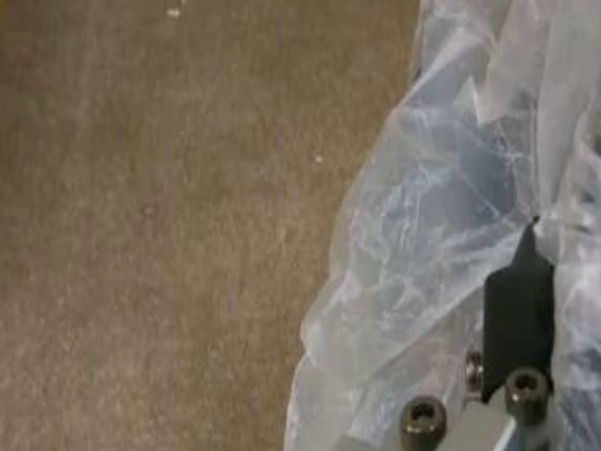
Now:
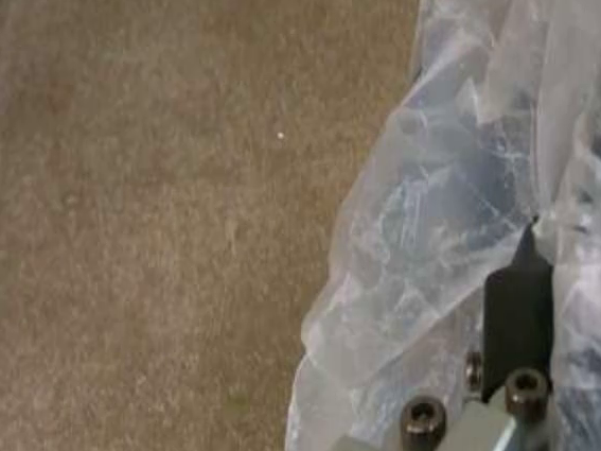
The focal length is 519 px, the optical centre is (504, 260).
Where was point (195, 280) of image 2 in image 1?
[253, 275]
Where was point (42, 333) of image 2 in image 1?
[131, 317]
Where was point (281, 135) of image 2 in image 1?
[319, 159]
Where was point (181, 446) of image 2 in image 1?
[249, 405]
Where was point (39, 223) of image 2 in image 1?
[122, 229]
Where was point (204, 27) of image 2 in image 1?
[250, 71]
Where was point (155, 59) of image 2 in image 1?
[210, 97]
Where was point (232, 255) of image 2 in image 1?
[283, 255]
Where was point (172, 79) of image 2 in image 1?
[225, 113]
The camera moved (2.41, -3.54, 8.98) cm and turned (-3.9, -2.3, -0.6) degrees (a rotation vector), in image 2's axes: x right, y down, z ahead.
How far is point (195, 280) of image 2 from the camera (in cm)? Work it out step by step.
Same point in image 1: (253, 275)
Lens distortion: small
Without the rotation = (253, 275) rotated by (3.9, 2.3, 0.6) degrees = (278, 237)
Disparity in x = 278 - 195 = 83 px
Pixels from centre = 278 - 504 = -226 px
Depth = (focal length * move right - pixels from centre * move ahead) / disparity = (519 * 2.41 - (-226) * 8.98) / 83 = (1250.79 - (-2029.48)) / 83 = 3280.27 / 83 = 39.5 cm
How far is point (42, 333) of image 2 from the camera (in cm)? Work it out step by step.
Same point in image 1: (131, 317)
Lens distortion: small, but non-square pixels can throw off triangulation
Depth ≈ 35.5 cm
